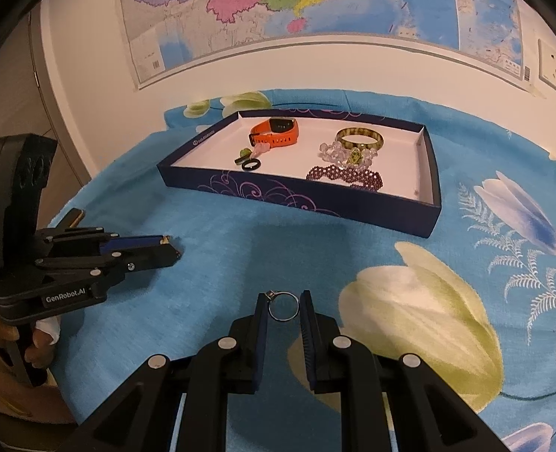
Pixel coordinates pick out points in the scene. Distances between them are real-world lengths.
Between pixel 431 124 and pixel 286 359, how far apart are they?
39.0 cm

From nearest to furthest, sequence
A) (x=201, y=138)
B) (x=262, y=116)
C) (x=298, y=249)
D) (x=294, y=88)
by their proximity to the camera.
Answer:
(x=298, y=249), (x=201, y=138), (x=262, y=116), (x=294, y=88)

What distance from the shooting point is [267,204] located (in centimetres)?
20.3

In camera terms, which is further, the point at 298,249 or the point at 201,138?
the point at 201,138

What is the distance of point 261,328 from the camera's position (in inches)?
3.27

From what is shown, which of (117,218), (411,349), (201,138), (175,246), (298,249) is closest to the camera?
(411,349)

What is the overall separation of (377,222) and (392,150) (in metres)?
0.141

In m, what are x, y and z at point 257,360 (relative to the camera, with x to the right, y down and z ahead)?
(-0.007, 0.044, 0.066)

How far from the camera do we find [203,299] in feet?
0.471

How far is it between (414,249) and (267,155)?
0.196 meters

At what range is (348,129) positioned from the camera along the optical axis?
0.930 ft

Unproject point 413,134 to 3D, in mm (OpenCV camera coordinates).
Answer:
(180, -126, 251)

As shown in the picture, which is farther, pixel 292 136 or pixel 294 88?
pixel 294 88

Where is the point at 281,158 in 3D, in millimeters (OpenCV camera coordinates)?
(4, -78, 259)

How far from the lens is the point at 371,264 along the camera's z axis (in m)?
0.143

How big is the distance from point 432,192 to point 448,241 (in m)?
0.045

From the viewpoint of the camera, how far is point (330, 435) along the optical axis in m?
0.073

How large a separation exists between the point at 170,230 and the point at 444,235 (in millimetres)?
240

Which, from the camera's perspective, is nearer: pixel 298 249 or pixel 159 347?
pixel 159 347

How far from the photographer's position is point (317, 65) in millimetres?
332

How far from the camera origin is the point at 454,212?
0.162m

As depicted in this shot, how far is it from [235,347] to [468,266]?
0.537 ft

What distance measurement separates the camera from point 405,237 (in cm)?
15.3
